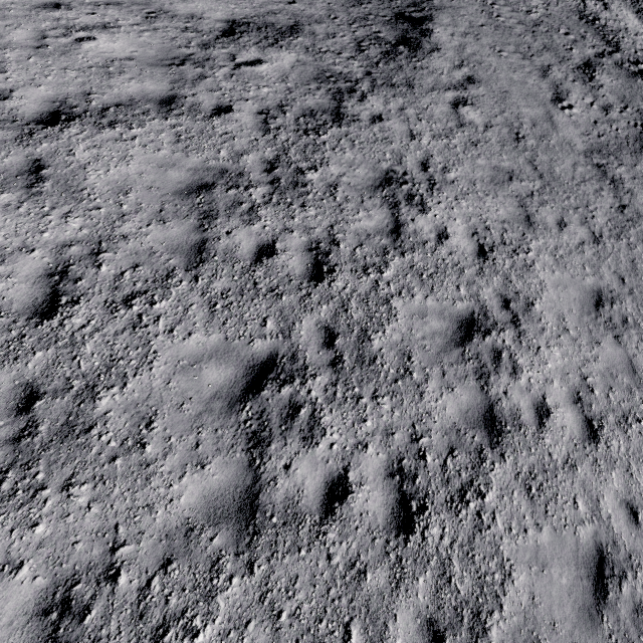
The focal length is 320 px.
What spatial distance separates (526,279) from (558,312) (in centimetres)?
97

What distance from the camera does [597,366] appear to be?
6699mm

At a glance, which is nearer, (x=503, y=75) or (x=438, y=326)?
(x=438, y=326)

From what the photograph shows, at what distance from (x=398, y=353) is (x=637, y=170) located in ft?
41.0

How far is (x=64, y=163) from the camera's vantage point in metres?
5.72

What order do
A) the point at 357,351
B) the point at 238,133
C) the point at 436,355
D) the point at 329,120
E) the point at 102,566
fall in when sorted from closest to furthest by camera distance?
1. the point at 102,566
2. the point at 357,351
3. the point at 436,355
4. the point at 238,133
5. the point at 329,120

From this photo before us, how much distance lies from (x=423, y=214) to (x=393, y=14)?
10237 mm

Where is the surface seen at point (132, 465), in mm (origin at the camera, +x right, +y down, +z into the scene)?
(-2334, 1777, 3963)

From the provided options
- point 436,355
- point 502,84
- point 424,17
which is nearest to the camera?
point 436,355

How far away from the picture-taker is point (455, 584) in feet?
13.9

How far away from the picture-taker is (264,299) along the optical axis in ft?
18.0

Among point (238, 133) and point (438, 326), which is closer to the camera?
point (438, 326)

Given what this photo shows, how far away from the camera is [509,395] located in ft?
19.1

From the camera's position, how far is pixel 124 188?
228 inches

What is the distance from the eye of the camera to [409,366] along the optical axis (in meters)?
5.58

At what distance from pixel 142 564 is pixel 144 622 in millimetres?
519

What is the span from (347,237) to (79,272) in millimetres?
4643

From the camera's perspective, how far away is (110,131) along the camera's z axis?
6.32m

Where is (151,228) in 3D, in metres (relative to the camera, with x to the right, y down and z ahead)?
(-2.94, -1.61, 5.55)

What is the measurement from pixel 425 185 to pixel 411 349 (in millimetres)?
4655

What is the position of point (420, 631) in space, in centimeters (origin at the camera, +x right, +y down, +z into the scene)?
(121, 378, 392)

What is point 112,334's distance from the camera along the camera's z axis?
4605 millimetres
